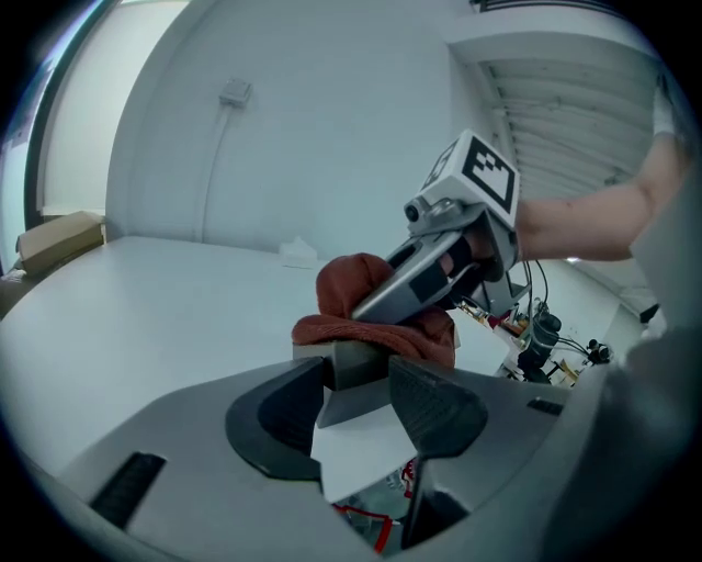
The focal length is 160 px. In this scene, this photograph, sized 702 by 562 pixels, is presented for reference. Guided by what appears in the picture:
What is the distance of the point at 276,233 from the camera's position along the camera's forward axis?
0.581 m

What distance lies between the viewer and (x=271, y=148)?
1.439 feet

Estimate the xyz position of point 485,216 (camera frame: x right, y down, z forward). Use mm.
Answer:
(93, -44, 94)

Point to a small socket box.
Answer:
(233, 90)

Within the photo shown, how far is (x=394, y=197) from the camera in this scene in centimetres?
79.5

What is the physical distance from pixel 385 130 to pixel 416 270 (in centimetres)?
83.3

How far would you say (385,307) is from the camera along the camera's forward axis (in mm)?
118

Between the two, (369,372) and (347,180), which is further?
(347,180)

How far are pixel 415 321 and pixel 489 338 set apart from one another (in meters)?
0.496

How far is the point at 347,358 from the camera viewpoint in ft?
0.324

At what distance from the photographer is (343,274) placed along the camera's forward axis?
0.445 feet

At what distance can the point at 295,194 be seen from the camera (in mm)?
555

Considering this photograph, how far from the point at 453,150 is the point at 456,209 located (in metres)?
0.052

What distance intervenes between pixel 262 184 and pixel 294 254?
0.940 feet

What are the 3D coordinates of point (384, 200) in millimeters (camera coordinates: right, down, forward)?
(158, -393, 773)

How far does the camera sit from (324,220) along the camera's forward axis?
2.157 ft

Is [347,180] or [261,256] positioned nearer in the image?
[261,256]
